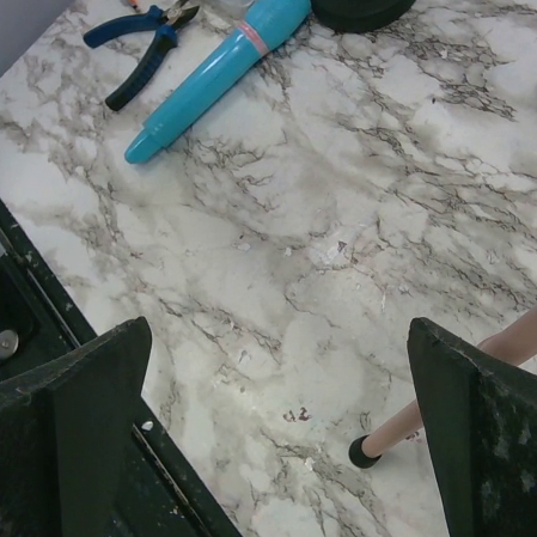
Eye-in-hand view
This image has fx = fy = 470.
<question>How much more must the gripper move forward for its fingers to be level with the blue microphone (cm)? Roughly is fine. Spell it out.</question>
<answer>thirty-eight centimetres</answer>
